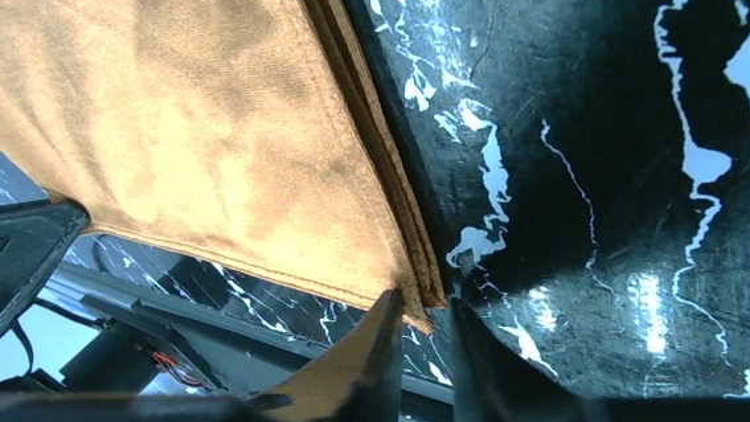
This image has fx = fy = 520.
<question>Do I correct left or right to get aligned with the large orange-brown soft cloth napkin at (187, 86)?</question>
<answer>My answer: left.</answer>
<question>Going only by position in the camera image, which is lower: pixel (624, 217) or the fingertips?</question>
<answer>In the camera image, the fingertips appear lower than pixel (624, 217).</answer>
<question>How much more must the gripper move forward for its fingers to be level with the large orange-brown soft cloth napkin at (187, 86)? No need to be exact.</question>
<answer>Around 5 cm forward.</answer>
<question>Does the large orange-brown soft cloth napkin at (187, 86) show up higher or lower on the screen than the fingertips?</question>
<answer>The large orange-brown soft cloth napkin at (187, 86) is higher in the image.</answer>
